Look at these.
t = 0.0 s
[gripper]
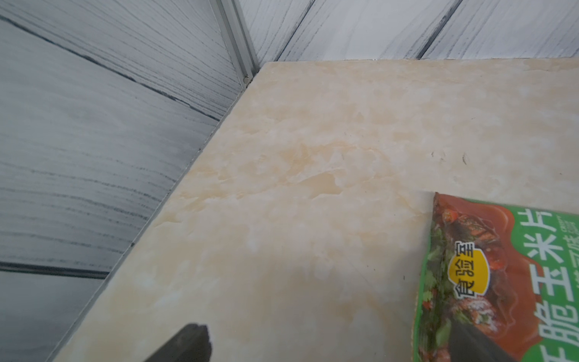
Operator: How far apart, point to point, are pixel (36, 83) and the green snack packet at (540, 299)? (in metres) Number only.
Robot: 0.382
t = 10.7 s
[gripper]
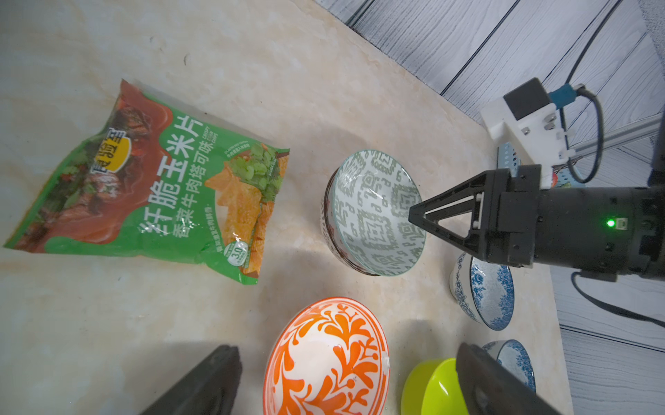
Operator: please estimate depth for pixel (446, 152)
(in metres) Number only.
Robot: 0.447
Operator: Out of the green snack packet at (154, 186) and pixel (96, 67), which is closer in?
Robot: green snack packet at (154, 186)
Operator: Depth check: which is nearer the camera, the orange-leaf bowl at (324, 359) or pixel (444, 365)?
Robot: orange-leaf bowl at (324, 359)
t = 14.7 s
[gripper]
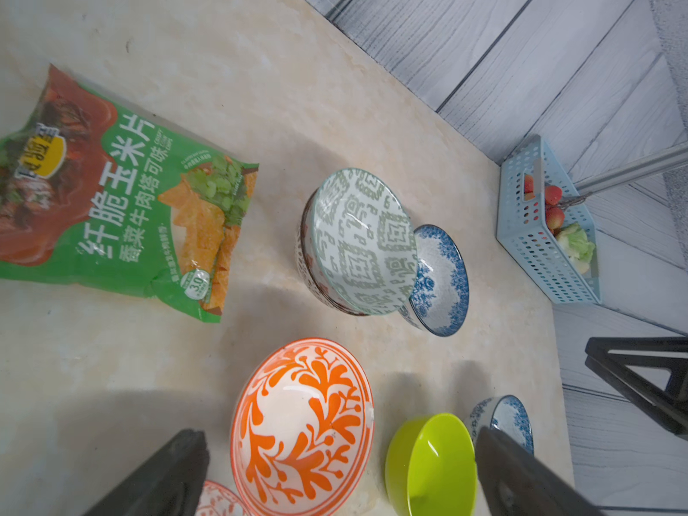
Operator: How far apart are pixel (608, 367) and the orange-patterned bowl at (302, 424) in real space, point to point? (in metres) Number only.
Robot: 0.270
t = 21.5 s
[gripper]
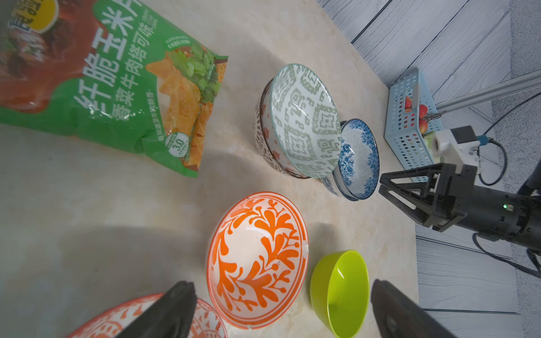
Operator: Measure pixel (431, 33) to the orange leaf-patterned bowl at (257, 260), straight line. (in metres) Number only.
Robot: 0.620
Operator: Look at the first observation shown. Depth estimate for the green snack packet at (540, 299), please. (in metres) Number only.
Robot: 0.112
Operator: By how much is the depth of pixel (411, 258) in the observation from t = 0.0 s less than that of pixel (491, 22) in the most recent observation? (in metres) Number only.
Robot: 0.259
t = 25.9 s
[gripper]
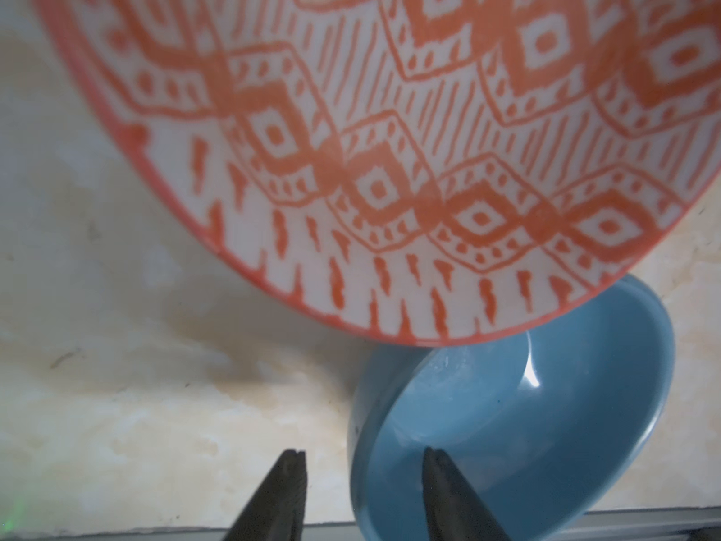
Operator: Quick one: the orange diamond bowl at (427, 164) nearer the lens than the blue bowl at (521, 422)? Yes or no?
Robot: yes
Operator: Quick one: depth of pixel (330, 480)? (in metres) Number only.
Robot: 0.133
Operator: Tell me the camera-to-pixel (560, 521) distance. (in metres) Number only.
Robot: 0.121
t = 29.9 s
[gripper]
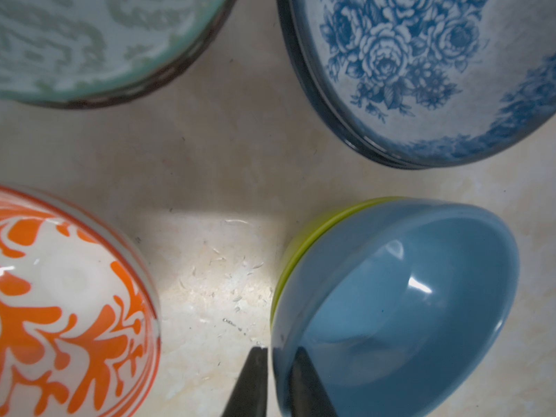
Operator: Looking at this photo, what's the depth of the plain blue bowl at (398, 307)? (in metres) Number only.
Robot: 0.137
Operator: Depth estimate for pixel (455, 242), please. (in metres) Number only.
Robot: 0.113
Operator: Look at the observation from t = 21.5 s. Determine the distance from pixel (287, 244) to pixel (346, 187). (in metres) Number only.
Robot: 0.109
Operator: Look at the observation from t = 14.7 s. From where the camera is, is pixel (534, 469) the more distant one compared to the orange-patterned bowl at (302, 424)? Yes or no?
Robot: no
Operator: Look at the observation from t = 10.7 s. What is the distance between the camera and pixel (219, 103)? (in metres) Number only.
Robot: 0.233
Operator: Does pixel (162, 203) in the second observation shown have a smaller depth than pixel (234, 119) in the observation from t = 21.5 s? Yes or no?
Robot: yes
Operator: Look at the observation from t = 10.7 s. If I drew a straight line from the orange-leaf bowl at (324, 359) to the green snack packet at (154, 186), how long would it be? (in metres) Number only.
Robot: 0.199
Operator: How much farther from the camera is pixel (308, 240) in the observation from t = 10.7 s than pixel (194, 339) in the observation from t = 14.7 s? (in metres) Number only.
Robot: 0.047
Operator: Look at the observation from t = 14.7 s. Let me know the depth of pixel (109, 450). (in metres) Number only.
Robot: 0.166
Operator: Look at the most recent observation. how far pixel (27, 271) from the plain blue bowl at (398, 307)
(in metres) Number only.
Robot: 0.200
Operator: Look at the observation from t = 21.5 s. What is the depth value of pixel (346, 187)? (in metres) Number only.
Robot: 0.260
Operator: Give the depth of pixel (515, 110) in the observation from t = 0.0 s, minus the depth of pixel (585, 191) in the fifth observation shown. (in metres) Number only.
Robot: 0.163
